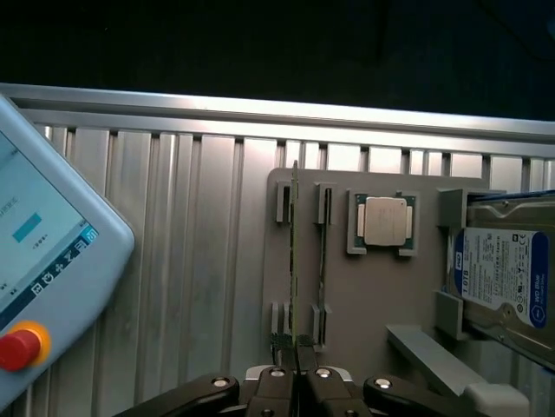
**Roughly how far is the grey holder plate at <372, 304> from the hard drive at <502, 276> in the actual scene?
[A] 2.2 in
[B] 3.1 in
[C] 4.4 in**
C

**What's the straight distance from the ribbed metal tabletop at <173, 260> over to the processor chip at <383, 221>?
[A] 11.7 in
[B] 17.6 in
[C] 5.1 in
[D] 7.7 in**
D

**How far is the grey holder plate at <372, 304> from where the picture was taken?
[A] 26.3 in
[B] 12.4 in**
B

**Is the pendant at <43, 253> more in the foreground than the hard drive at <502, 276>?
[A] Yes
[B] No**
B

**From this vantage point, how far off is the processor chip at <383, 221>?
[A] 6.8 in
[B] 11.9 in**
B

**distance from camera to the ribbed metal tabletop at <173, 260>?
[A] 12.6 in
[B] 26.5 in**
A

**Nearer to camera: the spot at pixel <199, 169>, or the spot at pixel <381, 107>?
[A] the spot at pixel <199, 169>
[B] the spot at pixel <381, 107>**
A

